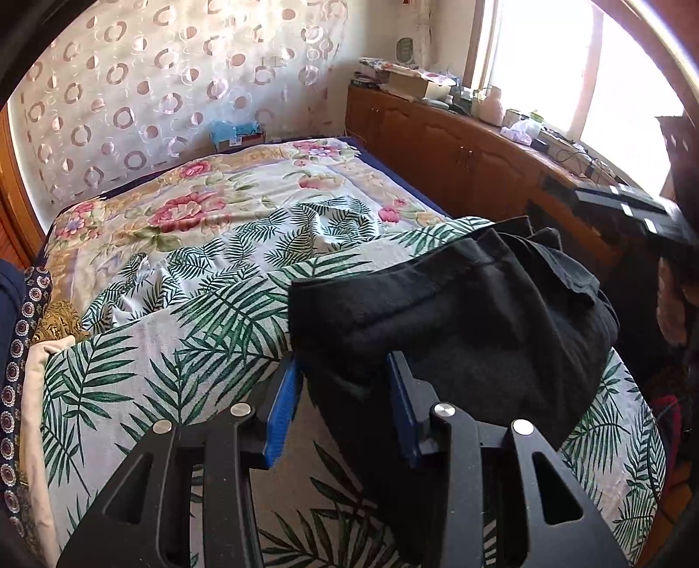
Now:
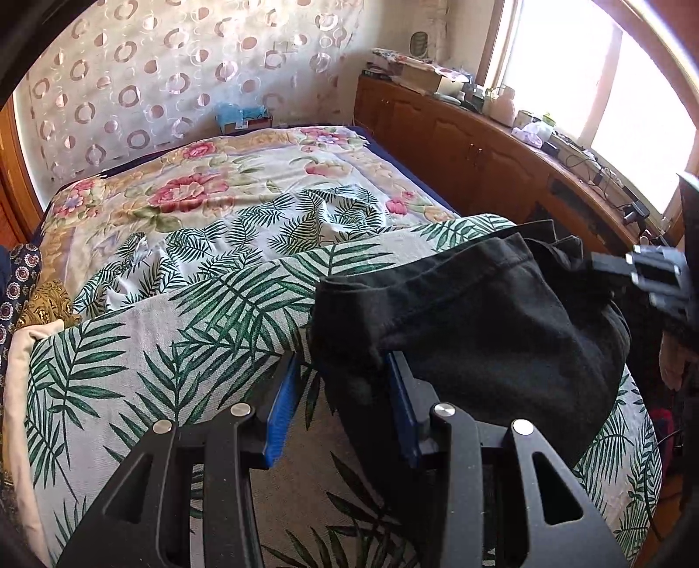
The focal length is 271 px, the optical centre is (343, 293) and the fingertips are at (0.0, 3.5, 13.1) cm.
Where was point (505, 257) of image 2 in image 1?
[479, 256]
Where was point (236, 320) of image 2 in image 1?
[229, 329]
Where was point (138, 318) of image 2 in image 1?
[144, 330]
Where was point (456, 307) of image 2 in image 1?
[435, 306]
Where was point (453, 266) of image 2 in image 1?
[427, 268]
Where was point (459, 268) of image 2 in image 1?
[434, 270]
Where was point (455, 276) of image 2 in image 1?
[431, 277]
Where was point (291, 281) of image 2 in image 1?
[277, 292]
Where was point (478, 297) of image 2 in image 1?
[455, 295]
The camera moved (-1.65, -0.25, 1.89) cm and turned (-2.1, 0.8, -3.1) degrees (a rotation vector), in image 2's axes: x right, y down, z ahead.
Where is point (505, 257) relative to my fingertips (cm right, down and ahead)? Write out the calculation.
Match in image 1: (479, 256)
Lens distortion: too large to triangulate
Depth ~ 14.3 cm
Right of the camera ~ 9.9 cm
Down from the camera ~ -2.3 cm
Offset = (right, down, depth) - fingertips = (9.9, -2.3, 14.3) - (0.0, 3.5, 13.1) = (9.9, -5.8, 1.2) cm
Between the fingers? no
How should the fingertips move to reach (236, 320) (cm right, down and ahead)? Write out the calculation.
Match in image 1: (229, 329)
Lens distortion: too large to triangulate
Depth ~ 15.3 cm
Right of the camera ~ -6.5 cm
Down from the camera ~ 1.6 cm
Offset = (right, down, depth) - fingertips = (-6.5, 1.6, 15.3) - (0.0, 3.5, 13.1) = (-6.5, -1.9, 2.2) cm
Between the fingers? no
